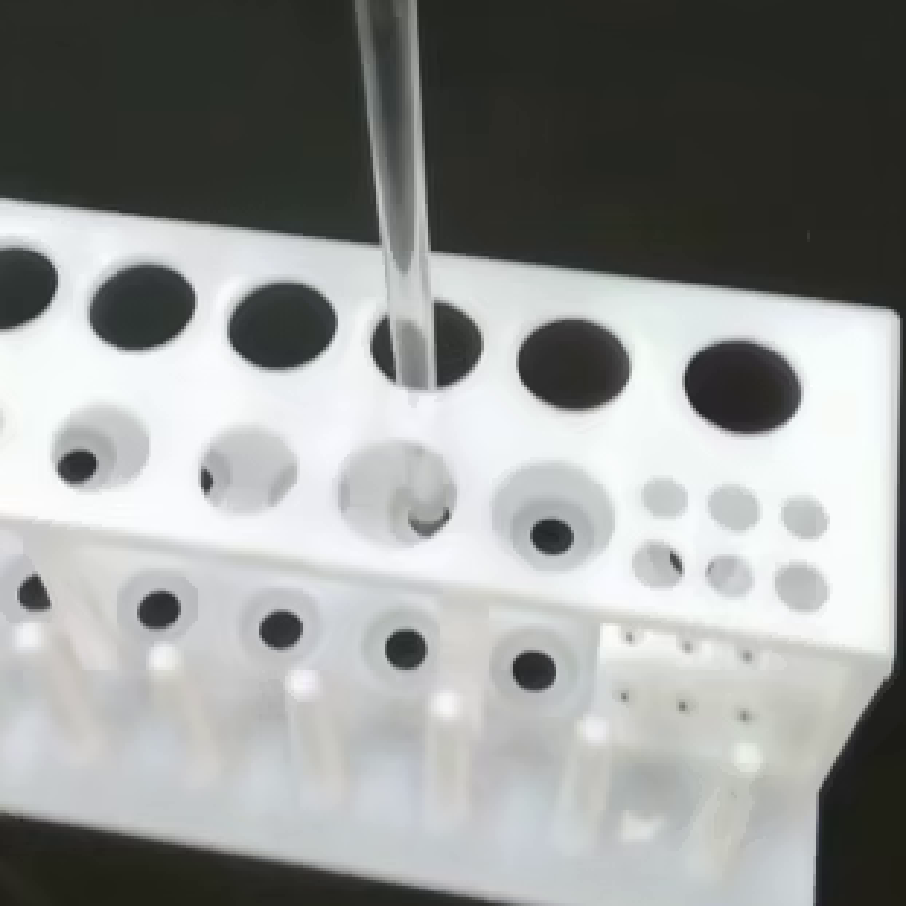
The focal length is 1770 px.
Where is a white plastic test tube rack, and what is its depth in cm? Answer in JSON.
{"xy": [59, 482], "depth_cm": 33.1}
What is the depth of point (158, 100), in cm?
49.2
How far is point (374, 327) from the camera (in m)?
0.346
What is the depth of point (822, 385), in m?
0.332
